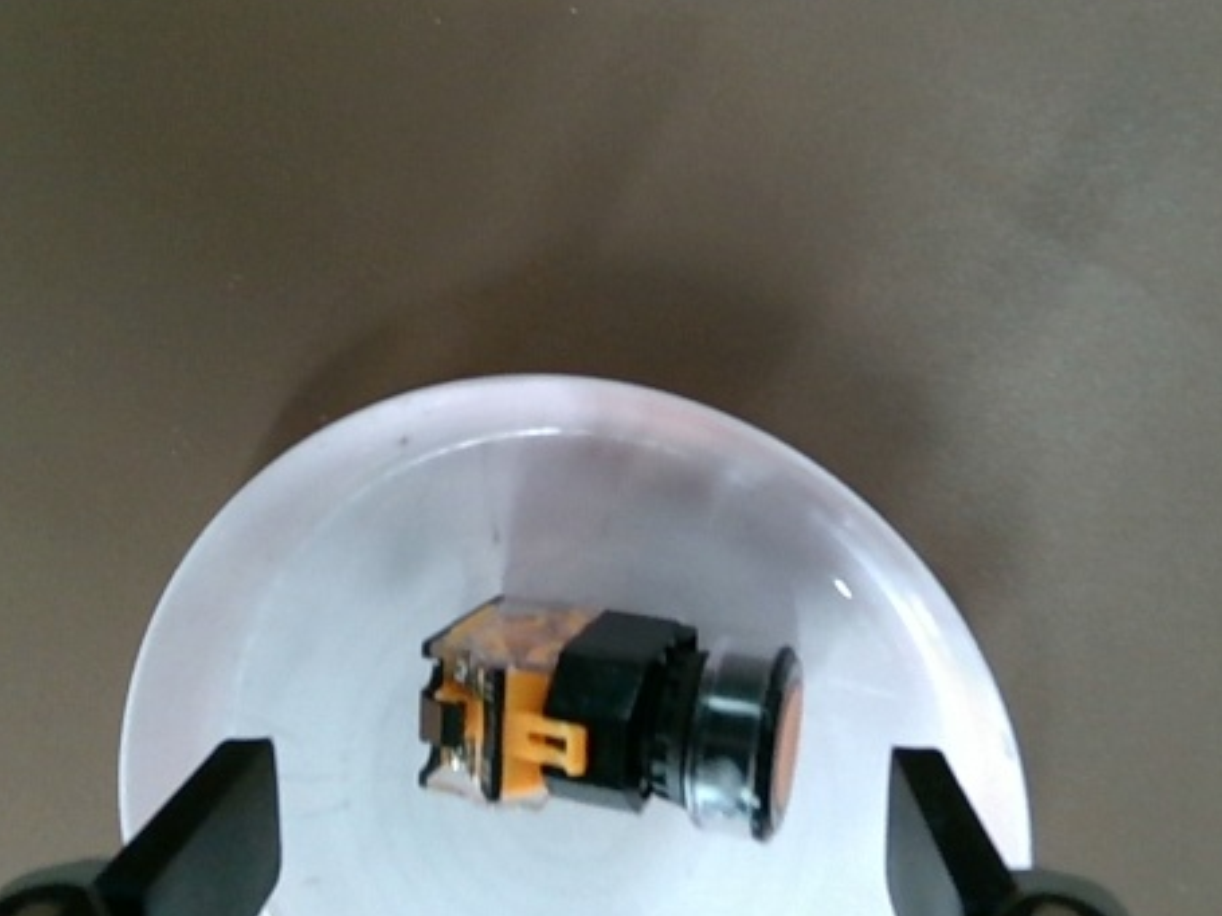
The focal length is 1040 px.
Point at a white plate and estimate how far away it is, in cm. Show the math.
Position in the image: (425, 911)
Opposite edges: (130, 705), (1000, 705)
Size in the image = 1000 - 130 = 870 px
Physical size: about 17.8 cm
Depth = focal length * physical size / size in the image = 1040 * 17.8 / 870 = 21.3 cm
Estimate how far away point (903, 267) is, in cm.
20.4
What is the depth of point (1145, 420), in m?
0.201
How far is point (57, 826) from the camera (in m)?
0.246
